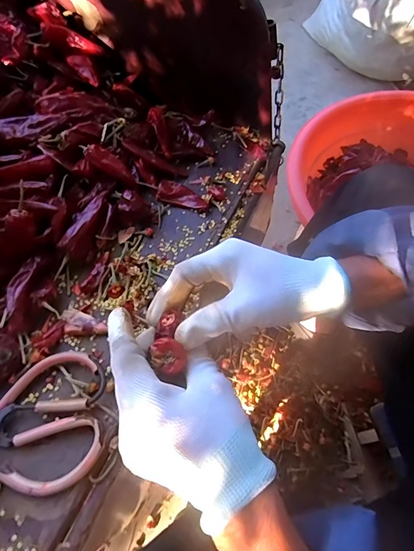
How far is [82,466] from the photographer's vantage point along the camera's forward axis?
0.345m

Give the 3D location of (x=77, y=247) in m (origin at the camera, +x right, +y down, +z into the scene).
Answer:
(-0.144, -0.036, 0.430)

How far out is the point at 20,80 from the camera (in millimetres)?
483

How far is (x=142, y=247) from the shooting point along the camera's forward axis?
0.449m

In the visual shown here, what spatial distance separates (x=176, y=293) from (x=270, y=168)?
0.284 metres

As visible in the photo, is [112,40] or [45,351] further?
[112,40]

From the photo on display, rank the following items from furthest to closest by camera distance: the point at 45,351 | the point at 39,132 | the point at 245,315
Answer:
1. the point at 39,132
2. the point at 45,351
3. the point at 245,315

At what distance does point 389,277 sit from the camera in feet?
0.907

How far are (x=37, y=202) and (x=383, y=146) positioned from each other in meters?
0.857

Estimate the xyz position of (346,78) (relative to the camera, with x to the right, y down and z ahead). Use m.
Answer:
(0.518, -0.730, 1.166)

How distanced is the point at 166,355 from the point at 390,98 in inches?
34.58

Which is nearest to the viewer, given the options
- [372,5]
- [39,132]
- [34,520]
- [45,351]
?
[34,520]

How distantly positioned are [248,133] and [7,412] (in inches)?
17.23

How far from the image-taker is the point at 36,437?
0.365 meters

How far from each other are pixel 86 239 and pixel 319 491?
583mm

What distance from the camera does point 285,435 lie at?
680mm

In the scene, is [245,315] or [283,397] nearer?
[245,315]

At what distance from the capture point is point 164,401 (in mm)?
240

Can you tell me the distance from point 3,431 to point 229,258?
0.271 m

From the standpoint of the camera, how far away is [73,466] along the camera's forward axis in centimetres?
35.4

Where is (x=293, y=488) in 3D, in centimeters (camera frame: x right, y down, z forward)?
(15.6, 35.9, 65.4)

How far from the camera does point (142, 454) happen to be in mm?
247

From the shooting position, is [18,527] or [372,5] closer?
[18,527]
